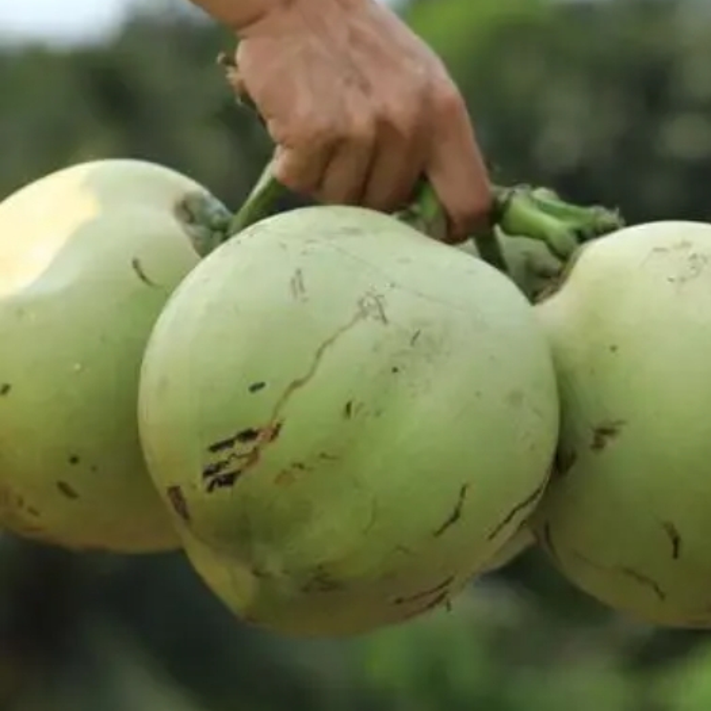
Looking at the picture, what's the actual width of the green coconut @ [347, 417]? I need it in feet.
0.6
Camera-to-green coconut @ [347, 417] range? I need it in feet.
5.0
